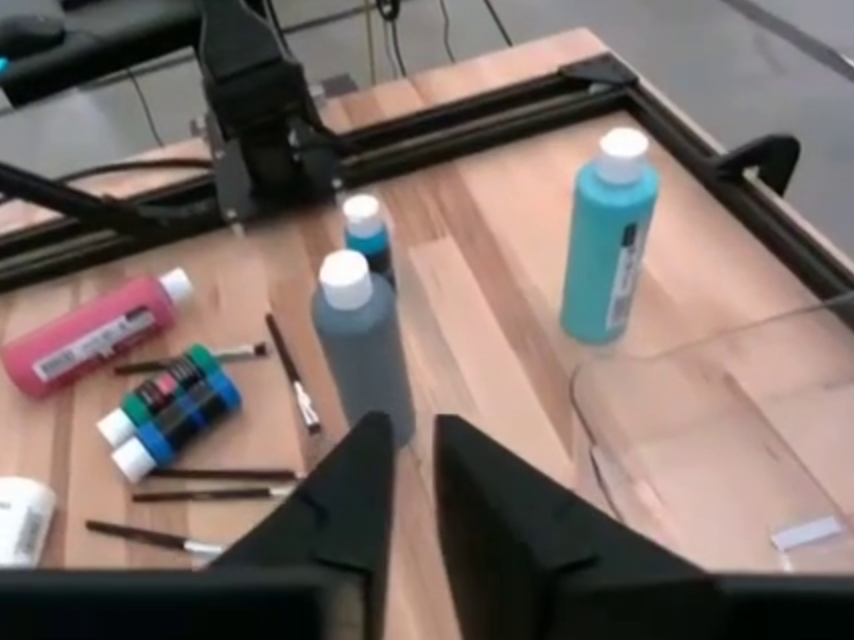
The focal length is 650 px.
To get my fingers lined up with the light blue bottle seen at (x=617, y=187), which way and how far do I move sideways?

15.1 cm right

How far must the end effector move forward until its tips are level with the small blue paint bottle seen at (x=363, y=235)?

roughly 39.0 cm

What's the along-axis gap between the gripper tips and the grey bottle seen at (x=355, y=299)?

roughly 24.4 cm

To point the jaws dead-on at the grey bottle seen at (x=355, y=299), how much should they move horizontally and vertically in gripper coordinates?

0.9 cm left and 5.4 cm down

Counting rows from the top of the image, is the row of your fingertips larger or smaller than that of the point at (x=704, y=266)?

larger

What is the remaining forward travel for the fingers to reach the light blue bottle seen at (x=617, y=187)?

roughly 30.5 cm

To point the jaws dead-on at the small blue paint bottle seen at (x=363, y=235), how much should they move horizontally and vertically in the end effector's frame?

0.3 cm left and 5.0 cm down

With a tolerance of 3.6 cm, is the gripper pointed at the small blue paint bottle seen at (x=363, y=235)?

no

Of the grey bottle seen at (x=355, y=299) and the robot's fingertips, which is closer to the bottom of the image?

the robot's fingertips

